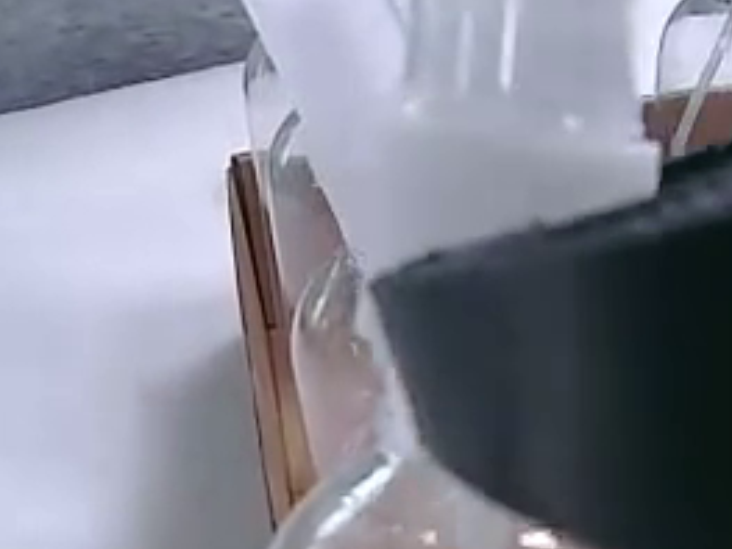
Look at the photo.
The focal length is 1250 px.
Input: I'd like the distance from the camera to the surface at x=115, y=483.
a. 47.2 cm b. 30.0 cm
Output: b
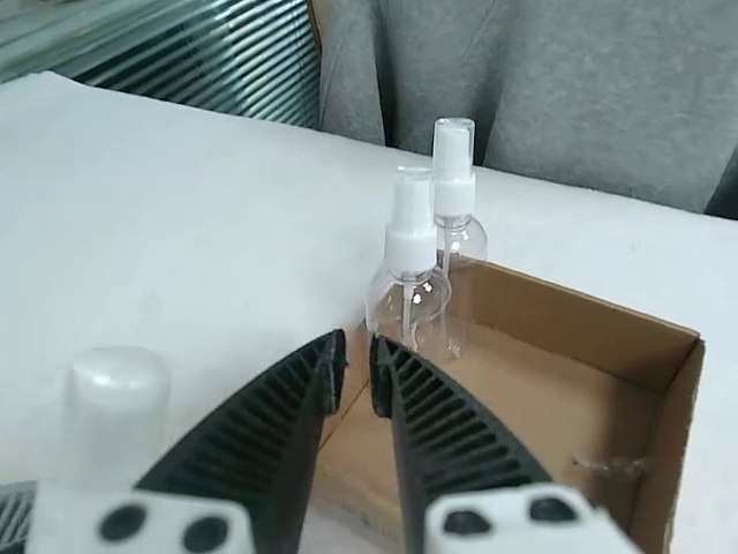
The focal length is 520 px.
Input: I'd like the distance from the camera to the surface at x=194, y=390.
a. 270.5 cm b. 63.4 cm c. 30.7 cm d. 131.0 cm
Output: c
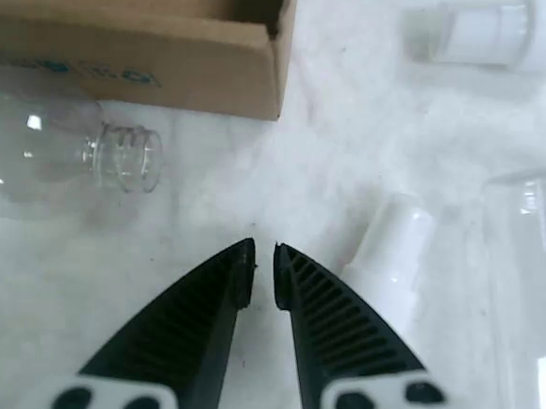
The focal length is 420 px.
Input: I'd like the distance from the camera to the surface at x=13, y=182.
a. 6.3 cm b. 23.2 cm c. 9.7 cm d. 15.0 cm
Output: d
